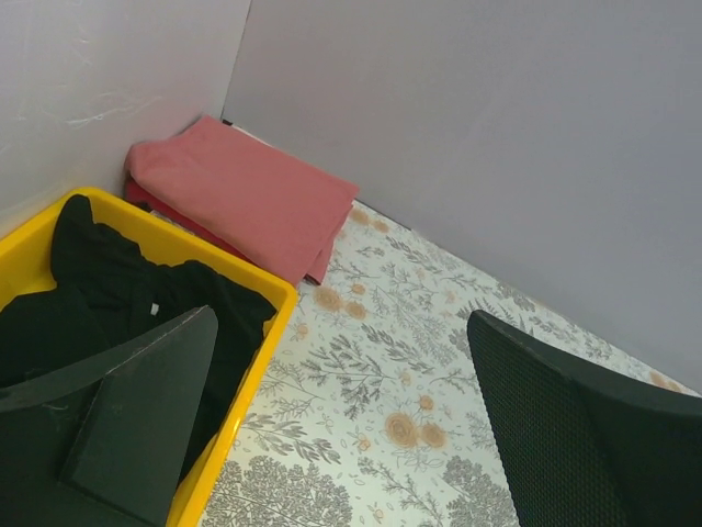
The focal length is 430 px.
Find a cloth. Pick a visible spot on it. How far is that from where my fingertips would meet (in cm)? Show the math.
Where the fingertips would meet: pixel (338, 319), depth ~ 14.9 cm
Cloth: pixel (267, 202), depth ~ 56.4 cm
Ahead = object depth - fingertip depth = 56.4 - 14.9 = 41.5 cm
Right of the fingertips ~ -9.7 cm
Down from the fingertips ~ -10.3 cm
Straight-line distance = sqrt(ahead**2 + right**2 + down**2) = sqrt(41.5**2 + (-9.7)**2 + (-10.3)**2) = 43.8 cm
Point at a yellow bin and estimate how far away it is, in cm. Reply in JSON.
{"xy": [25, 249], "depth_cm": 37.3}
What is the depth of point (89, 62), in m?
0.355
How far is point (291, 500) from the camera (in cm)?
37.3
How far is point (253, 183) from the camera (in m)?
0.578
